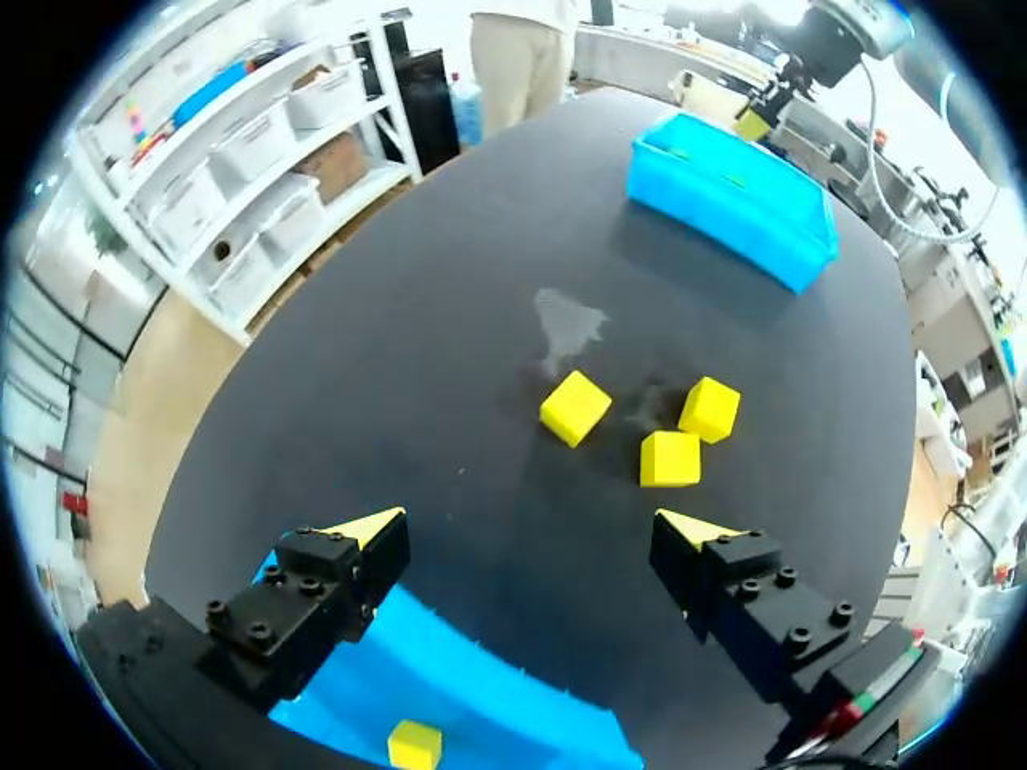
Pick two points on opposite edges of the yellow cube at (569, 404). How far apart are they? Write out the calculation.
Actual size ≈ 3.2 cm
Endpoints: (553, 390), (594, 426)
Size in the image = √((594 - 553)² + (426 - 390)²) = 55 px
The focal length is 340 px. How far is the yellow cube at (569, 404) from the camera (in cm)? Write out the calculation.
Depth = focal length × actual size / size in the image = 340 × 3.2 / 55 = 19.8 cm
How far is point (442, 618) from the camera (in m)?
0.176
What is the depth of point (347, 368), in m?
0.243
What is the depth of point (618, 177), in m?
0.330
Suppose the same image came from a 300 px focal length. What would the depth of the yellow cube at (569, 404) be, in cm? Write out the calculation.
Depth = focal length × actual size / size in the image = 300 × 3.2 / 55 = 17.5 cm
